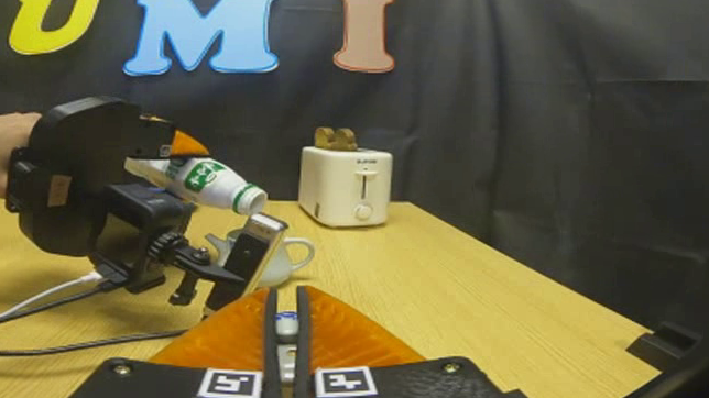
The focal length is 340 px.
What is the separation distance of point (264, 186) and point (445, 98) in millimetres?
509

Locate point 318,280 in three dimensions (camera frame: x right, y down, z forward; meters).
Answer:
(-0.038, 0.109, 0.381)

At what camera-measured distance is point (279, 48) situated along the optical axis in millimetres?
680

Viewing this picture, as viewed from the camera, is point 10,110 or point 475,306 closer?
point 475,306

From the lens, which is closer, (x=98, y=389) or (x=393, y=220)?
(x=98, y=389)

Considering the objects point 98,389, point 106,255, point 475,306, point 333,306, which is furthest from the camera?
point 475,306

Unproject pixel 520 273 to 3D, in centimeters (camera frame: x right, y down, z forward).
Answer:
(25.2, 12.2, 42.1)

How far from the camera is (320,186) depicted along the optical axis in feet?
2.000

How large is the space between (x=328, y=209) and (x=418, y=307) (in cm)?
31.6

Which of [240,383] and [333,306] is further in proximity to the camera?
[333,306]

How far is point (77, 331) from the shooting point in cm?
18.0

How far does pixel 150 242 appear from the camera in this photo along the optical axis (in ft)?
0.598

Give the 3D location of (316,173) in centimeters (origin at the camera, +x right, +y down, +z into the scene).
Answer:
(-7.3, -5.7, 64.4)

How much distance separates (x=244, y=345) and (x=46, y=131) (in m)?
0.159

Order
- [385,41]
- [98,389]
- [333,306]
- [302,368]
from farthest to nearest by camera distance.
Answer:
[385,41] → [333,306] → [302,368] → [98,389]

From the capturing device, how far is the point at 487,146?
0.709m

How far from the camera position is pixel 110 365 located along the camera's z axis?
57 mm

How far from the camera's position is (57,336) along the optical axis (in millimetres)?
161

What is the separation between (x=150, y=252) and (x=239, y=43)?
2.149ft

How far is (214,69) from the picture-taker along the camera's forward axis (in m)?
0.649

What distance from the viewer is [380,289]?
0.370 meters

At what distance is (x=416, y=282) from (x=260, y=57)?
620 millimetres

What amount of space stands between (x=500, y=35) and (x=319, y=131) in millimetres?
536
